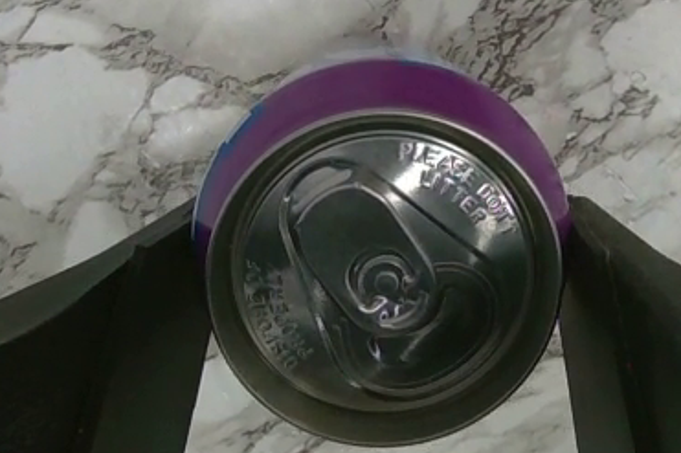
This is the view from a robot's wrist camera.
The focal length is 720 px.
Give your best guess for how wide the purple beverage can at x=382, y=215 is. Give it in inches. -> around 2.4 inches
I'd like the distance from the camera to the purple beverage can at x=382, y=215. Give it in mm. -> around 110 millimeters
